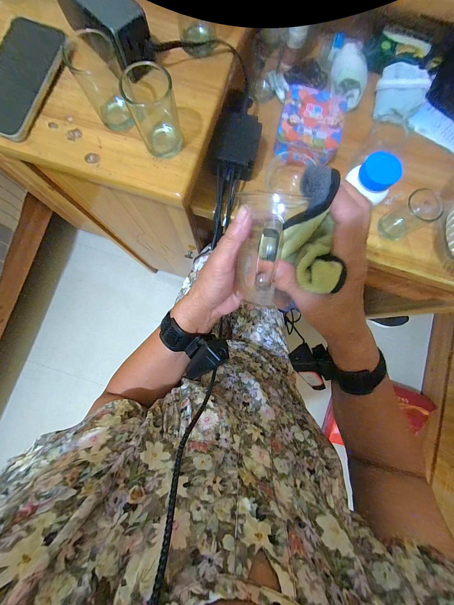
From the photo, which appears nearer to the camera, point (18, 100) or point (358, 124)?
point (18, 100)

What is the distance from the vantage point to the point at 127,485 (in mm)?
176

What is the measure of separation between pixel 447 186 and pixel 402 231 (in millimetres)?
137

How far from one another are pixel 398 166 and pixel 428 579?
1.348 ft

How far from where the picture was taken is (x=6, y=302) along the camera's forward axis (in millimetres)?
838

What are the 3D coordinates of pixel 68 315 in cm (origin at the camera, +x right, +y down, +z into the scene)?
(-79.3, 6.5, 107.7)

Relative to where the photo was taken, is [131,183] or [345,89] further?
[345,89]

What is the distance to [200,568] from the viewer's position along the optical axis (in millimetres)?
138

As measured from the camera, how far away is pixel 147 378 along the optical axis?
0.298m

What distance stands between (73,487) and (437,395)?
51.51 inches

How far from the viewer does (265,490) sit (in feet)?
0.649

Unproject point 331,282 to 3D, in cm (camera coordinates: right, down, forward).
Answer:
(8.5, -1.6, 17.5)

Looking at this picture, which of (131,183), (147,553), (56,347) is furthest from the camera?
(56,347)

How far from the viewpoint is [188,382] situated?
1.009 ft

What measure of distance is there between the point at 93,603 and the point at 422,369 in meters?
1.364

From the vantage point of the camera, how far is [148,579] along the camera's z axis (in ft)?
0.422

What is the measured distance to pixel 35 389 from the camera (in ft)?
3.244

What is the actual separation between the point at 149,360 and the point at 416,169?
1.883 feet

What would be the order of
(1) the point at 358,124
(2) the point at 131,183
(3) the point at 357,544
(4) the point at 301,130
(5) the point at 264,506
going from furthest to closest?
(1) the point at 358,124 → (4) the point at 301,130 → (2) the point at 131,183 → (3) the point at 357,544 → (5) the point at 264,506

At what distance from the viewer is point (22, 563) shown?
12.5cm

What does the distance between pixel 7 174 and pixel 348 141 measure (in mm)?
1040

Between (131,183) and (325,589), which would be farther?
(131,183)

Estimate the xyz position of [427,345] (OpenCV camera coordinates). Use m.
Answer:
(0.947, 0.203, 1.015)
